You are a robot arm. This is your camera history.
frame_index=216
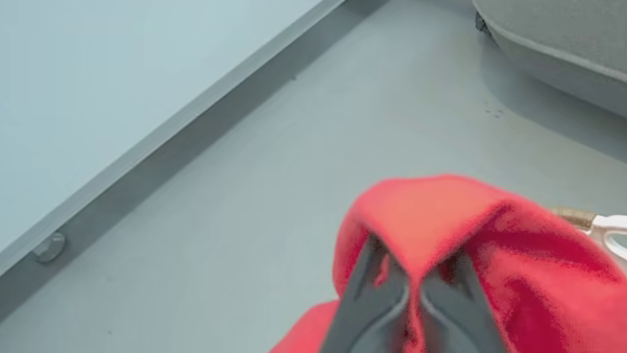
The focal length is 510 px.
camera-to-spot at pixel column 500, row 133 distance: 527 mm
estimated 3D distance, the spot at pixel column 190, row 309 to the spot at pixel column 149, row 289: 58 mm
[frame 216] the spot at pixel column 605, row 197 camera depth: 441 mm
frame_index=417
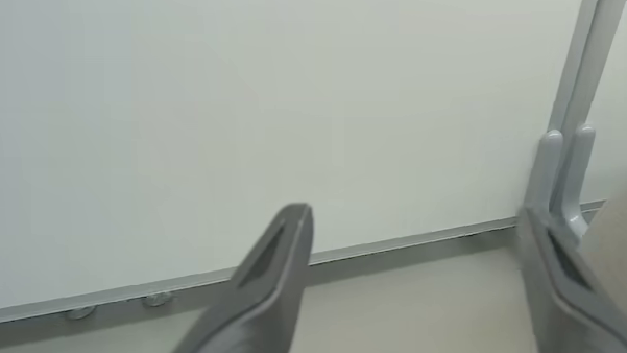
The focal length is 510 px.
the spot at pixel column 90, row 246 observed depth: 614 mm
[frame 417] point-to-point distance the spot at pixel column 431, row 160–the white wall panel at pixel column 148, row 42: 374 mm
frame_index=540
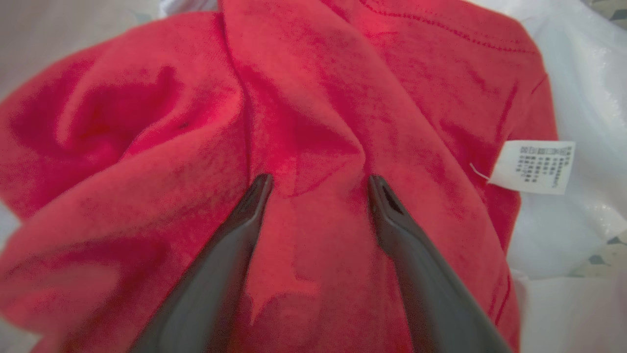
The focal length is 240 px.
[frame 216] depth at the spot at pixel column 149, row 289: 553 mm
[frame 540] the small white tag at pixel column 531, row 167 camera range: 103 mm
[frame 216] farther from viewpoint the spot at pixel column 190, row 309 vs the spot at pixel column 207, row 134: the spot at pixel column 207, row 134
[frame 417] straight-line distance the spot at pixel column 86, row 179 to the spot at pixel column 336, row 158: 276 mm
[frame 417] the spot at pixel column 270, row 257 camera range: 93 mm
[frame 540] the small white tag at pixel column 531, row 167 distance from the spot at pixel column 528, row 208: 22 mm
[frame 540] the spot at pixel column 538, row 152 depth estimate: 102 mm
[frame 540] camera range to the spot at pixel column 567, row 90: 111 mm
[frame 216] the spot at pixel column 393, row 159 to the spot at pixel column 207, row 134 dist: 253 mm
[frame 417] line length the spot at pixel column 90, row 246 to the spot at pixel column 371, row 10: 412 mm
